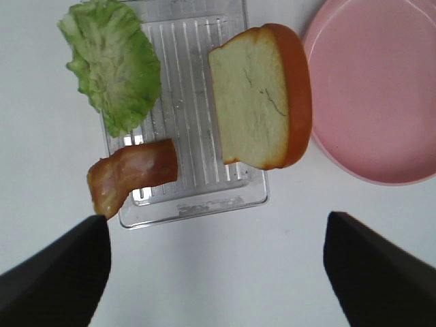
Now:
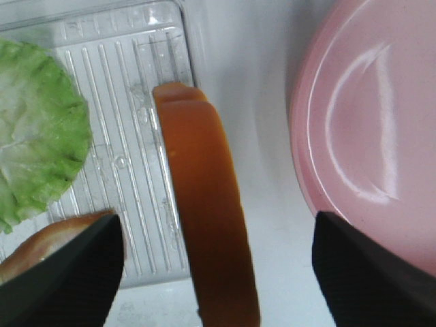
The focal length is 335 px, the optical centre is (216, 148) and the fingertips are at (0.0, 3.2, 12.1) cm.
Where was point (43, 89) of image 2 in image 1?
[134, 49]
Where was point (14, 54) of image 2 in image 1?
[128, 19]
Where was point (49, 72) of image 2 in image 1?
[138, 38]
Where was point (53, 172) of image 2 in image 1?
[134, 107]
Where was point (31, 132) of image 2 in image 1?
[125, 77]
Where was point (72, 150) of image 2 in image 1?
[147, 94]
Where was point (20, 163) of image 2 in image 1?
[117, 96]
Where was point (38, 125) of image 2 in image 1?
[129, 73]
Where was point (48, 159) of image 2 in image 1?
[133, 97]
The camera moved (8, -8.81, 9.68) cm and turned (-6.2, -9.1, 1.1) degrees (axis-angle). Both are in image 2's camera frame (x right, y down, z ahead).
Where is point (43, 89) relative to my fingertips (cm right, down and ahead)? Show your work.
Same point in image 1: (134, 49)
Lens distortion: small
With the camera's turn undone = (134, 49) rotated by (6.2, 9.1, -1.1) degrees = (184, 12)
Shift in x = 184 - 43 = 141 px
Pixels from centre = 184 - 216 = -32 px
Depth = (focal length · move right - pixels from centre · move ahead) / shift = (335 · 8 - (-32) · 9.68) / 141 = (2680 - (-309.76)) / 141 = 2989.76 / 141 = 21.2 cm
Right of the camera ≈ -10.8 cm
Down from the camera ≈ -3.7 cm
From the fingertips = (right, down, depth) - fingertips = (-10.8, -3.7, 21.2) - (0.0, 3.2, 12.1) = (-10.8, -6.9, 9.1) cm
Is that point where the fingertips would close? no
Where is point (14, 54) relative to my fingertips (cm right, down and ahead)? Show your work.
Same point in image 1: (128, 19)
Lens distortion: small
With the camera's turn undone = (128, 19) rotated by (6.2, 9.1, -1.1) degrees = (177, -19)
Shift in x = 177 - 14 = 163 px
Pixels from centre = 177 - 216 = -39 px
Depth = (focal length · move right - pixels from centre · move ahead) / shift = (335 · 8 - (-39) · 9.68) / 163 = (2680 - (-377.52)) / 163 = 3057.52 / 163 = 18.8 cm
Right of the camera ≈ -11.2 cm
Down from the camera ≈ -5.2 cm
From the fingertips = (right, down, depth) - fingertips = (-11.2, -5.2, 18.8) - (0.0, 3.2, 12.1) = (-11.2, -8.4, 6.7) cm
Is that point where the fingertips would close? no
